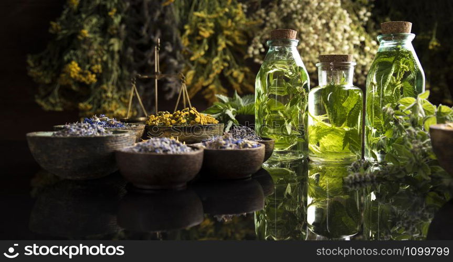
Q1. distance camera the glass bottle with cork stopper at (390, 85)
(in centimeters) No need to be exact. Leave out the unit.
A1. 83

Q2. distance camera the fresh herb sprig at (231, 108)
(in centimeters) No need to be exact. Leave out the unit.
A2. 105

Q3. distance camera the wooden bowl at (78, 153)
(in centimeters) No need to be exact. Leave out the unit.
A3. 74

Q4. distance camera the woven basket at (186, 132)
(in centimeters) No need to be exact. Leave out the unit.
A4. 88

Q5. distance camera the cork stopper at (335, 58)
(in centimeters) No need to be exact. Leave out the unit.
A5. 88

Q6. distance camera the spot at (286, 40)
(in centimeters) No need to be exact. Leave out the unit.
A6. 89

